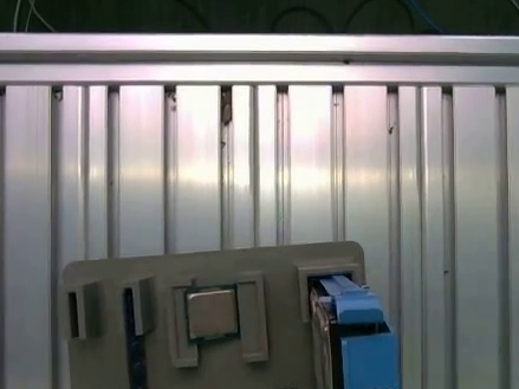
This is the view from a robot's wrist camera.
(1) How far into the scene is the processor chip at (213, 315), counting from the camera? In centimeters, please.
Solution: 31.3
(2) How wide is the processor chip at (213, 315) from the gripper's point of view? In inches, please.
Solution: 1.3
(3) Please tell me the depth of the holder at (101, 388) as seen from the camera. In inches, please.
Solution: 12.5
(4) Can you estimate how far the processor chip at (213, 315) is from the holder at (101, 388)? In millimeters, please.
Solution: 94
